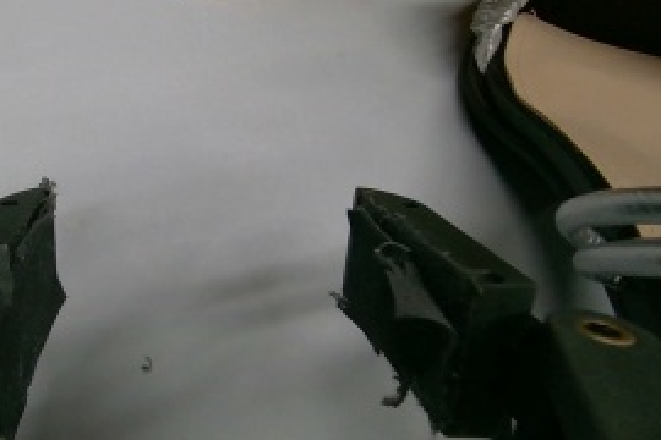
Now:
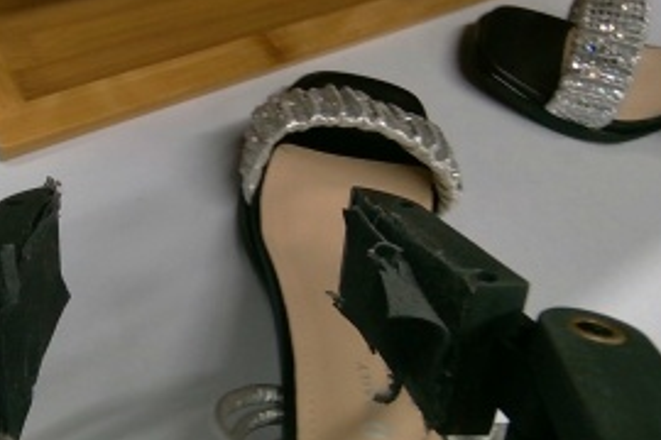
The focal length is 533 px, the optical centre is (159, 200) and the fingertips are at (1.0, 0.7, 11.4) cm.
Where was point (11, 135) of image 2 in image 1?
out of view
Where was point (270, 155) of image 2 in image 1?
[514, 17]
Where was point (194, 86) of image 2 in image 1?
out of view
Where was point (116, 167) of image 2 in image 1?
[312, 19]
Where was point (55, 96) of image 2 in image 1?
out of view
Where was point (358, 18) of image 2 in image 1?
out of view
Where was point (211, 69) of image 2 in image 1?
out of view
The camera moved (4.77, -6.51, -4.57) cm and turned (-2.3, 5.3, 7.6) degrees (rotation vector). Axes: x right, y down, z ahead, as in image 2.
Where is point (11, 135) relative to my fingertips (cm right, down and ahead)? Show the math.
Match in image 1: out of view, so can't triangulate
Estimated depth ≈ 22.8 cm
Right of the camera = (x - centre x) × depth / focal length = (11 - 159) × 22.8 / 533 = -6.3 cm
Down from the camera = (y - centre y) × depth / focal length = (135 - 200) × 22.8 / 533 = -2.8 cm
Offset = (right, down, depth) - fingertips = (-6.3, -2.8, 22.8) - (1.0, 0.7, 11.4) = (-7.3, -3.5, 11.4) cm
Between the fingers? no
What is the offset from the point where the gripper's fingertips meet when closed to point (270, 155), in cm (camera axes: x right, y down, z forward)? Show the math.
Match in image 1: (514, 17)
Lens distortion: small
Corrected for the turn = (514, 17) rotated by (2.3, -5.3, -7.6) degrees = (425, -38)
Parallax in y = -38 - 155 = -193 px
Pixels from centre = -38 - 200 = -238 px
Depth = (focal length × move down - pixels from centre × move ahead) / parallax = (533 × (-6.51) - (-238) × (-4.57)) / (-193) = (-3469.83 - 1087.66) / (-193) = -4557.49 / (-193) = 23.6 cm
Right of the camera = (x - centre x) × depth / focal length = (270 - 159) × 23.6 / 533 = 4.9 cm
Down from the camera = (y - centre y) × depth / focal length = (155 - 200) × 23.6 / 533 = -2.0 cm
Offset = (right, down, depth) - fingertips = (4.9, -2.0, 23.6) - (1.0, 0.7, 11.4) = (3.9, -2.7, 12.2) cm
Between the fingers? no
